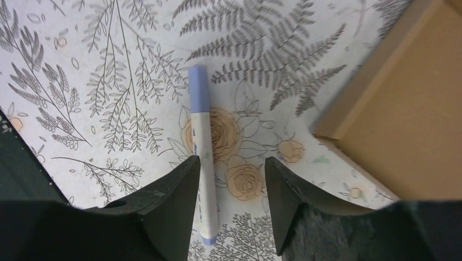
Question: Ignore everything else; how wide is the blue cap at pixel [199, 98]? Answer in m.
Answer: 0.012

Question: In the actual world, the box at pixel [390, 125] is how far from the blue cap at pixel [199, 98]? Answer in m.
Answer: 0.136

Question: Where along the depth axis is the blue cap at pixel [199, 98], counting from the camera? Answer in m.
Answer: 0.156

Question: What is the depth value of the box? Answer in m.
Answer: 0.166

Question: What's the span of the blue cap at pixel [199, 98] along its longest direction? Answer in m.
Answer: 0.031

